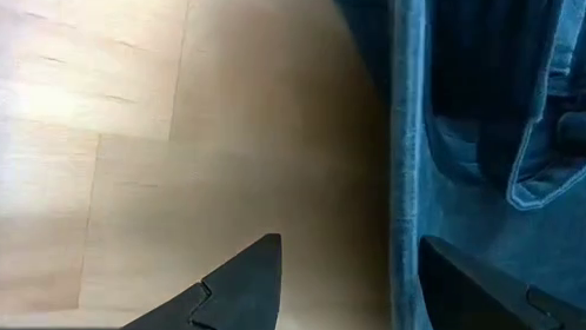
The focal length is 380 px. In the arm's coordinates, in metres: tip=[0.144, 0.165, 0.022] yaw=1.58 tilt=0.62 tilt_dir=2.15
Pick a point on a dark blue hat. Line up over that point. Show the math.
Dark blue hat: pixel (404, 209)
Where the gripper would land: (322, 247)
Gap right in the picture: about -0.006 m (measured in the arm's xy plane; from this camera angle, the point appears right of the landing spot)
Gap up in the picture: about 0.015 m
Picture right, in the arm's axes = (cos(yaw), sin(yaw)) = (cos(1.58), sin(1.58)) = (-0.009, 1.000)
Picture up, in the arm's axes = (-sin(yaw), cos(yaw)) = (-1.000, -0.009)
Move = gap right * picture right + gap up * picture up = -0.006 * (-0.009, 1.000) + 0.015 * (-1.000, -0.009) = (-0.015, -0.006) m
Goal = tip + move = (0.144, 0.165) + (-0.015, -0.006) = (0.129, 0.159) m
Distance to move = sqrt((-0.015)^2 + (-0.006)^2) = 0.016 m
Lined up already (within 0.02 m)? 0.016 < 0.02, so yes
